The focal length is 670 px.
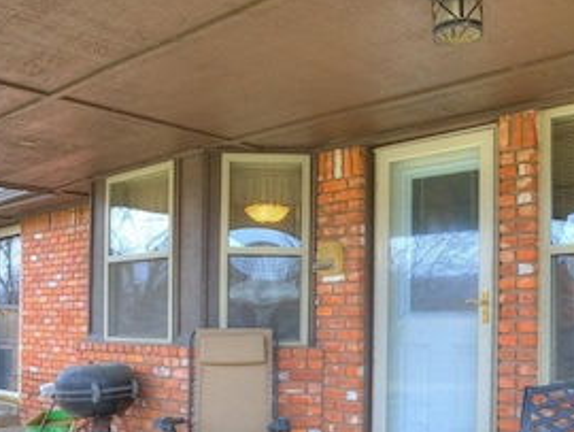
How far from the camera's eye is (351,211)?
14.7 feet

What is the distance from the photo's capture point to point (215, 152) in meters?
4.88

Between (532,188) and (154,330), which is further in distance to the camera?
(154,330)

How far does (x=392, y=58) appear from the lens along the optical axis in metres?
3.24

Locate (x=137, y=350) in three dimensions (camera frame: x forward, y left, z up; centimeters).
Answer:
(517, 116, -106)

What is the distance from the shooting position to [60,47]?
3.19 m

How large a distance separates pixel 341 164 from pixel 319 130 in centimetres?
33

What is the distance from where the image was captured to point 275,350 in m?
4.51

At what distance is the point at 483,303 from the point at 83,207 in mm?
4494

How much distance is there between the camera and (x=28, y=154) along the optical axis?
503 cm

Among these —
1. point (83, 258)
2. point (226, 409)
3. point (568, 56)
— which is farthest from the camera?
point (83, 258)

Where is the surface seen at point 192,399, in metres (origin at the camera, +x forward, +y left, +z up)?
(4.21, 0.61, -1.18)

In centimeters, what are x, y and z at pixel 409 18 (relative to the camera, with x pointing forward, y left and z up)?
(283, -49, 76)

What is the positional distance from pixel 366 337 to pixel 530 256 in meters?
1.20

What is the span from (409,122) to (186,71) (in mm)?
1404

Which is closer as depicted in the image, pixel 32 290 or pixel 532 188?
pixel 532 188

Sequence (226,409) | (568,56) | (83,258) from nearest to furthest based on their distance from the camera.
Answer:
(568,56), (226,409), (83,258)

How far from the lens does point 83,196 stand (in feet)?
21.7

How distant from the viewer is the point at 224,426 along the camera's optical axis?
4.07 metres

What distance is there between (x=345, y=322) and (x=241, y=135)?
1.39m

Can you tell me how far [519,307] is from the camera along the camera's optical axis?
3.58m

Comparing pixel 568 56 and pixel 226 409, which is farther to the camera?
pixel 226 409

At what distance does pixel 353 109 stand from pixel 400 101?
29 cm
